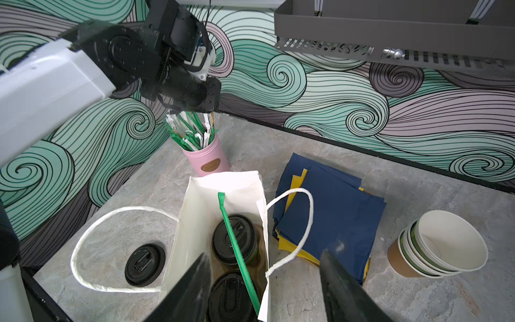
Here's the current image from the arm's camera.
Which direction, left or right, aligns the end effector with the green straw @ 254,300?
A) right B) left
B

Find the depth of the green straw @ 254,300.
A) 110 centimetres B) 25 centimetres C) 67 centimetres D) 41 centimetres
B

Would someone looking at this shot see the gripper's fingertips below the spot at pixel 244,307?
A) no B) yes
A

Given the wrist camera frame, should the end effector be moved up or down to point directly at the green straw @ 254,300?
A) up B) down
B

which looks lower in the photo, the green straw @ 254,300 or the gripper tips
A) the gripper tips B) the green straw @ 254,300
B

